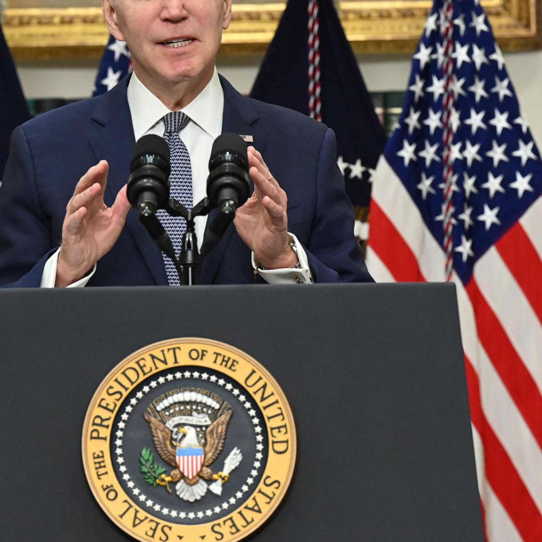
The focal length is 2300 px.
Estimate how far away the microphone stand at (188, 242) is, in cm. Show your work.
Edge pixels: (188, 206), (188, 285)
Physical span across the line of sight ≈ 10.6 cm
Span in the image = 285 - 206 = 79 px
Depth = focal length * physical span / span in the image = 2300 * 10.6 / 79 = 308.6 cm
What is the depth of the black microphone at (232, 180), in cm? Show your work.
Edge pixels: (238, 134), (228, 215)
Physical span across the line of sight ≈ 10.9 cm
Span in the image = sqrt((238 - 228)^2 + (215 - 134)^2) = 82 px
Depth = focal length * physical span / span in the image = 2300 * 10.9 / 82 = 305.7 cm
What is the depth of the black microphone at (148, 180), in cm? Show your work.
Edge pixels: (149, 134), (146, 215)
Physical span across the line of sight ≈ 10.6 cm
Span in the image = sqrt((149 - 146)^2 + (215 - 134)^2) = 81 px
Depth = focal length * physical span / span in the image = 2300 * 10.6 / 81 = 301.0 cm
